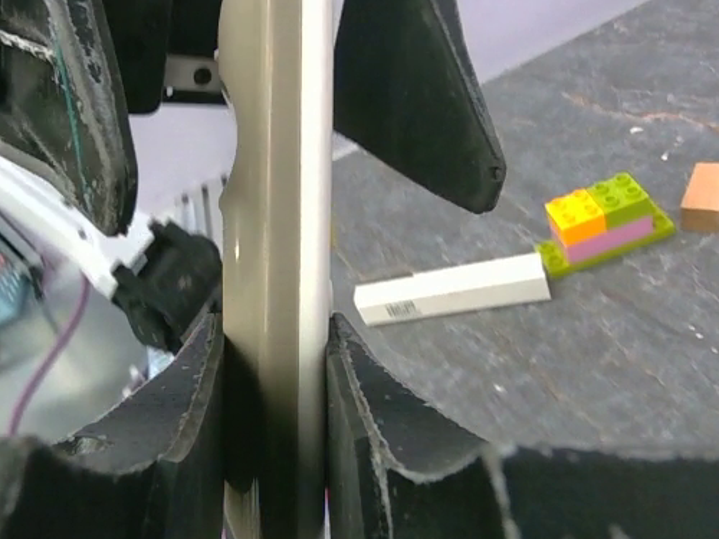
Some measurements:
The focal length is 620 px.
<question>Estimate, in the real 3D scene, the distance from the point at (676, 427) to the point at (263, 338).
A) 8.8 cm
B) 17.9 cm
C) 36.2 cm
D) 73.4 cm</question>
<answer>C</answer>
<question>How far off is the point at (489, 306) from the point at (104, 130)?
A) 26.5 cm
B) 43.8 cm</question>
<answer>B</answer>
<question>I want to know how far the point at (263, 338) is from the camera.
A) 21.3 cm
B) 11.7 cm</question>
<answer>B</answer>
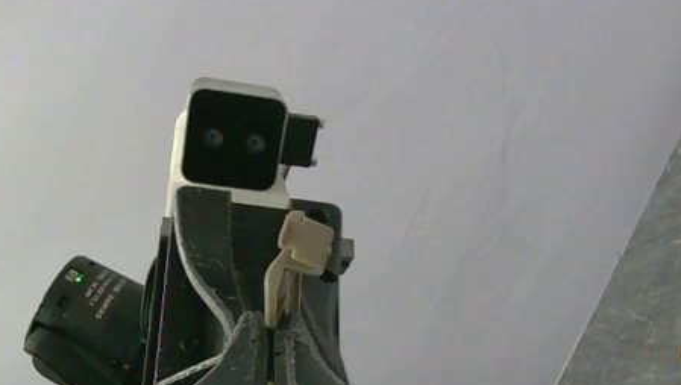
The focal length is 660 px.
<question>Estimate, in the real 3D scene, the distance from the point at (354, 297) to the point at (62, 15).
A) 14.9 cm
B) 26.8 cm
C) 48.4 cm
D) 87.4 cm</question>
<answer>C</answer>
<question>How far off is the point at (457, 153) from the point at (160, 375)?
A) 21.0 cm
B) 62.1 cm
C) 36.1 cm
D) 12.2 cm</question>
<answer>B</answer>
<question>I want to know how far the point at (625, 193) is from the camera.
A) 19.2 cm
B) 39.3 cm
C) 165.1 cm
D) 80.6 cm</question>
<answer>D</answer>
